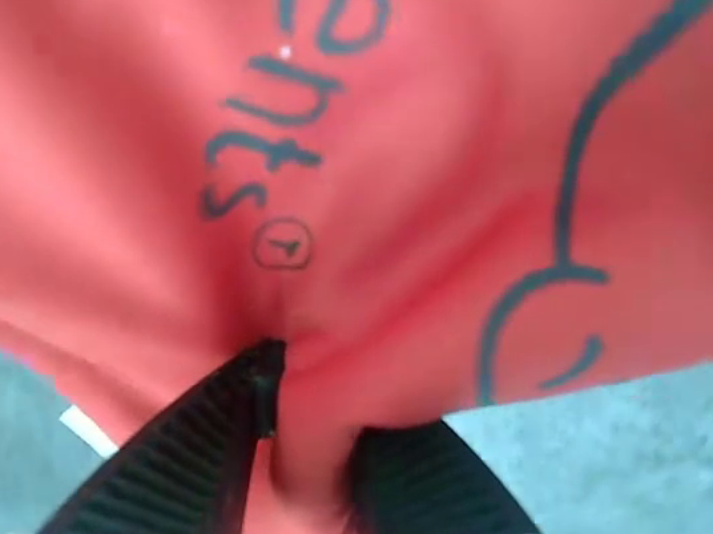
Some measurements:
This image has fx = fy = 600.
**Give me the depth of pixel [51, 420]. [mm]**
170 mm

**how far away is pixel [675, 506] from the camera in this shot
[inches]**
7.7 in

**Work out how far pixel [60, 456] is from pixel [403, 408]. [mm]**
131 mm

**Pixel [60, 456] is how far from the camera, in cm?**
18.4 cm

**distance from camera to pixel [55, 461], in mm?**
187 mm

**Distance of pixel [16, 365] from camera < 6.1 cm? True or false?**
false

